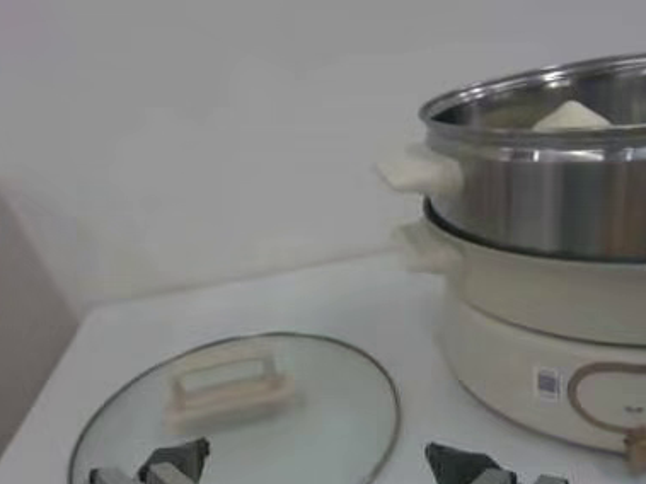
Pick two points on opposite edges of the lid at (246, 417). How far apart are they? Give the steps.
Real size ≈ 28.1 cm
Endpoints: (90, 420), (398, 416)
Apparent size = √((398 - 90)² + (420 - 416)²) = 308 px
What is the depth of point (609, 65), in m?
0.484
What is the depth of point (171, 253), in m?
0.737
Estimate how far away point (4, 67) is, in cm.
62.7
